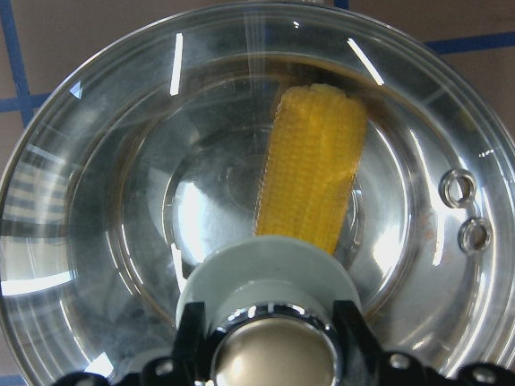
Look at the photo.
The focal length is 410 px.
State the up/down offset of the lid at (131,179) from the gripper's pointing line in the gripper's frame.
0.045 metres up
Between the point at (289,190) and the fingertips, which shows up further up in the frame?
the point at (289,190)
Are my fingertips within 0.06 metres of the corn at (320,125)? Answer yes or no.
no
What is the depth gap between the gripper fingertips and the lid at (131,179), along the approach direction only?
about 0.093 metres
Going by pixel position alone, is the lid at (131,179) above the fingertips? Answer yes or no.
yes
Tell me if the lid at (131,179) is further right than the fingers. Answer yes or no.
no
